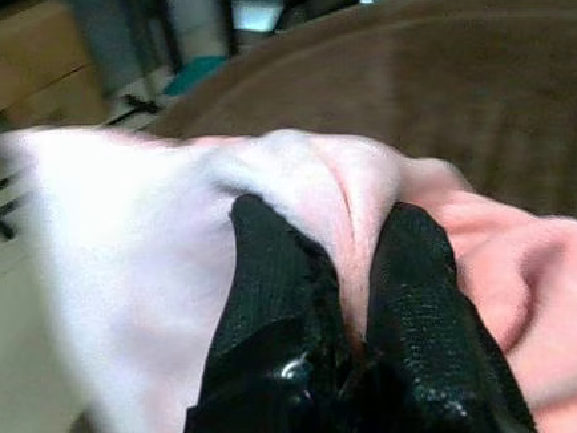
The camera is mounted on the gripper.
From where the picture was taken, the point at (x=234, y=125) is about 50.3 centimeters away.
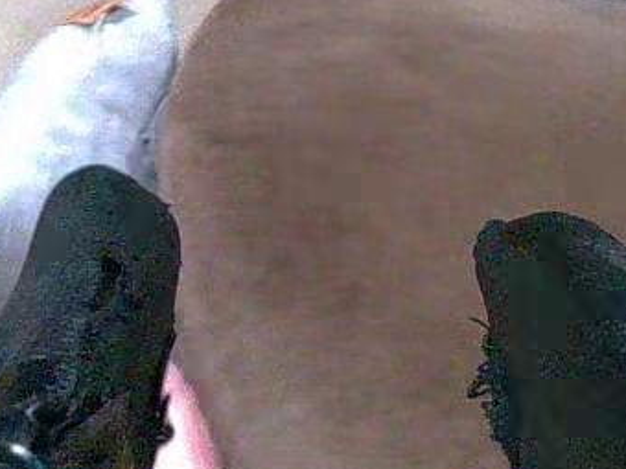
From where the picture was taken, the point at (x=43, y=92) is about 44.9 centimeters away.
